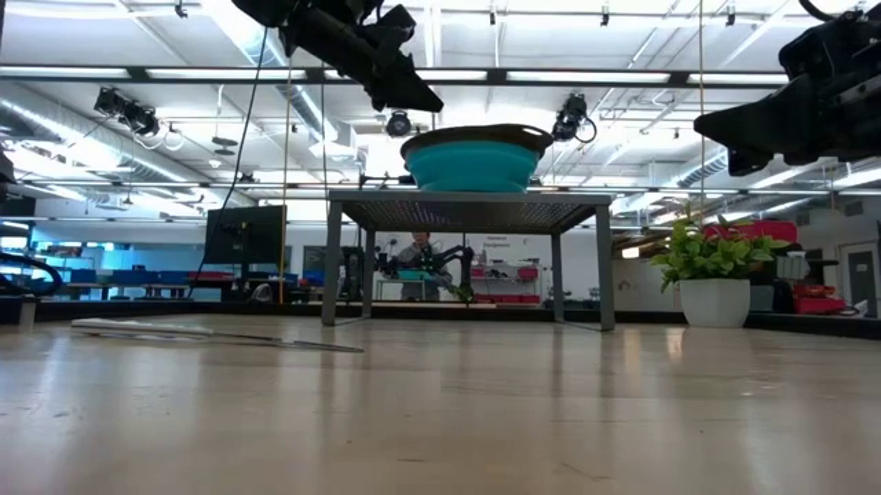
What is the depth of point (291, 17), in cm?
60.2
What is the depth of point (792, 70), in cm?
40.8
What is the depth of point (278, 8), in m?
0.544
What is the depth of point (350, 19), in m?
0.609
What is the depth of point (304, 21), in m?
0.558
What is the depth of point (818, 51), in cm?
37.6
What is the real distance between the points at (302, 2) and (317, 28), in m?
0.063
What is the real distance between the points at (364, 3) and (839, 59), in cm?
52.3
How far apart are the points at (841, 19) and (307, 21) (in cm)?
53.4
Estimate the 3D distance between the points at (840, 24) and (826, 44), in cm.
1.7
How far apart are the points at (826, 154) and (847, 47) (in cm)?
8.4
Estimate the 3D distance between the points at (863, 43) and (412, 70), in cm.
43.9
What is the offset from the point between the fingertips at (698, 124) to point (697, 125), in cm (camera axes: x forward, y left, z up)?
0.1, 0.1, -0.1
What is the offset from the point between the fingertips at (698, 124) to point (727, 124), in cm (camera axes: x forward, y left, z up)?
-1.1, -1.8, -0.3
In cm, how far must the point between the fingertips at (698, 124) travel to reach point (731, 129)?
2.6
